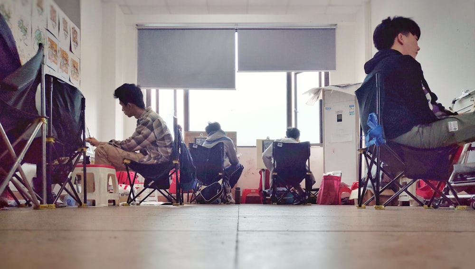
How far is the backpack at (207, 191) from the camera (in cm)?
475.8
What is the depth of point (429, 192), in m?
3.500
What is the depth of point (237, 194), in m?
6.156
